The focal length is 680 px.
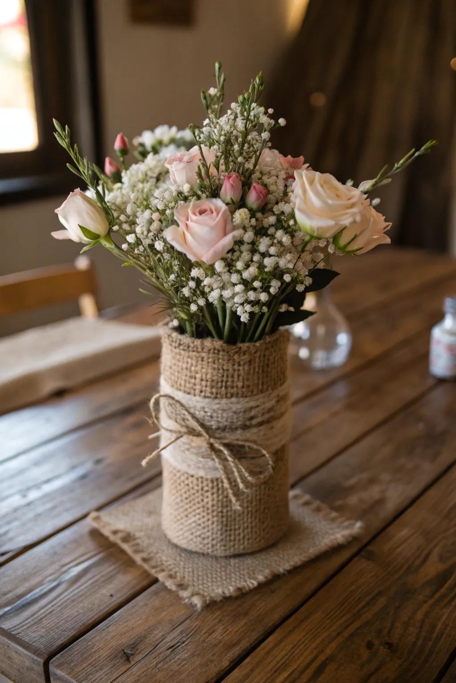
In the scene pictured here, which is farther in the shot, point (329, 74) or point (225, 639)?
point (329, 74)

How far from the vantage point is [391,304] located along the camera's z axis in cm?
174

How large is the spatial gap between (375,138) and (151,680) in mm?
3064

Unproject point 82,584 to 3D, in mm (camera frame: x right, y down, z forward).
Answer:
(-160, 267, 747)

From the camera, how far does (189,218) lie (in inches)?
24.1

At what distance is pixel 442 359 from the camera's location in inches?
50.4

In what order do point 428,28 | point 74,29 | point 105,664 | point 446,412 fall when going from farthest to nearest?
point 428,28 > point 74,29 > point 446,412 > point 105,664

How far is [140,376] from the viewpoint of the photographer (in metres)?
1.32

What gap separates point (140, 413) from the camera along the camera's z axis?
3.81 ft

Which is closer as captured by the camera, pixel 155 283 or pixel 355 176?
pixel 155 283

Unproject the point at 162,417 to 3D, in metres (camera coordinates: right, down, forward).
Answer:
(-0.07, 0.09, 0.78)

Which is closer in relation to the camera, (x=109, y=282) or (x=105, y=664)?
(x=105, y=664)

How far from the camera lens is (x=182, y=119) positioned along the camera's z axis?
3021mm

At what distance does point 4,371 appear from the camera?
50.4 inches

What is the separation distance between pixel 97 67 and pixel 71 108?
0.18 metres

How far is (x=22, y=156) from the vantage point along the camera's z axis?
2438mm

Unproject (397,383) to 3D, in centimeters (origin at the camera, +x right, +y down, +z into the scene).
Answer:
(32, 8, 128)

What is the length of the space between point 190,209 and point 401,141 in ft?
9.56

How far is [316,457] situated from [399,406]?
243mm

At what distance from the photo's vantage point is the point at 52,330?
1.51m

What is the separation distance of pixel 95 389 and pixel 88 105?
165 cm

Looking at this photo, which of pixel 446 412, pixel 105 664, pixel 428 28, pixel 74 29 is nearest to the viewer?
pixel 105 664

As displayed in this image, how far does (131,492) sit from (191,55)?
97.7 inches
